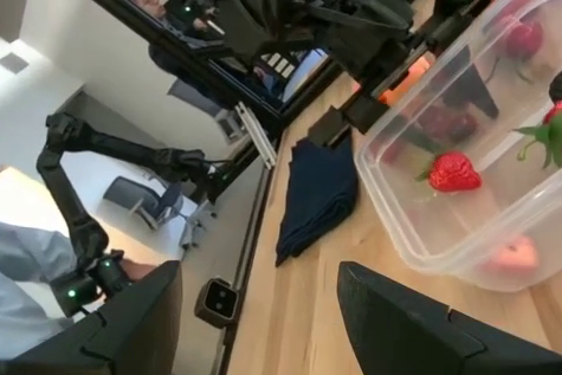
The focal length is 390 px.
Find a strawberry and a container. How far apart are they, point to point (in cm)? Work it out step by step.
Strawberry: at (452, 176), depth ≈ 27.7 cm
Container: at (497, 236), depth ≈ 17.5 cm
Gap across the image ≈ 5.2 cm
Depth gap = 27.7 - 17.5 = 10.2 cm
Total distance = √(gap across the image² + depth gap²) = √(5.2² + 10.2²) = 11.4 cm
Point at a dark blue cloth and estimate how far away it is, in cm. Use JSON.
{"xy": [323, 179], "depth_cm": 48.3}
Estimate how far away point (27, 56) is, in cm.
457.9
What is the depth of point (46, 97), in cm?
446.8
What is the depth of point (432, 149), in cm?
31.8
